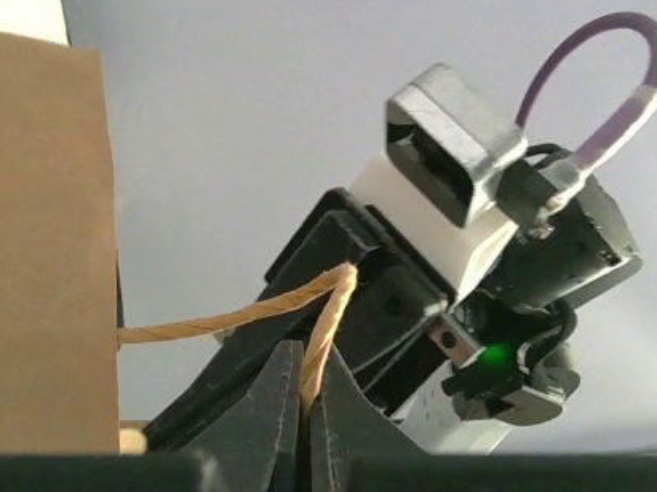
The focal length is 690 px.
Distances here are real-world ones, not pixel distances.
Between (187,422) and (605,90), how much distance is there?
2.329 ft

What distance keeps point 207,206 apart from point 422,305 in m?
0.603

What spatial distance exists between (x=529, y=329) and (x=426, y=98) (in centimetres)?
16.5

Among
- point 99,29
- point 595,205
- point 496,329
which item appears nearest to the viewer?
point 595,205

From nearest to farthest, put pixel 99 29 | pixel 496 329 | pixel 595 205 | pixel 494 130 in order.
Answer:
1. pixel 494 130
2. pixel 595 205
3. pixel 496 329
4. pixel 99 29

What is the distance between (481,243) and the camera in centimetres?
24.0

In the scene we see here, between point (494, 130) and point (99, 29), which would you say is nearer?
point (494, 130)

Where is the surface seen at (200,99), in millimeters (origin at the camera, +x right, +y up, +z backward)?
(-143, 163, -769)

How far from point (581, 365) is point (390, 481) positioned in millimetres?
892

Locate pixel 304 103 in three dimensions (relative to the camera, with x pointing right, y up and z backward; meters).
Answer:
(-0.027, 0.161, -0.776)

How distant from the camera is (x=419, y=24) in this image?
75.9cm

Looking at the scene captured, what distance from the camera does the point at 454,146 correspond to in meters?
0.211

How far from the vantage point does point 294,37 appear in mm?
757

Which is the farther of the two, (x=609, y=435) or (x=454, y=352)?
(x=609, y=435)

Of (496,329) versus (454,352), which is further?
(496,329)

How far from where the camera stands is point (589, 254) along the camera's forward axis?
28.6cm

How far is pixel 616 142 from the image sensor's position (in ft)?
0.754

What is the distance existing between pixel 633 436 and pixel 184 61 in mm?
728

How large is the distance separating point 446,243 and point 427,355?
4.3 centimetres

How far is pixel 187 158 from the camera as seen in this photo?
2.577 ft

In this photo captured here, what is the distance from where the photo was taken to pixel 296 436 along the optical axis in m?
0.091

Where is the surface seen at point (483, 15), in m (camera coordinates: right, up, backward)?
(0.170, 0.253, -0.759)

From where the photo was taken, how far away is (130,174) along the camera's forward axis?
0.786 metres
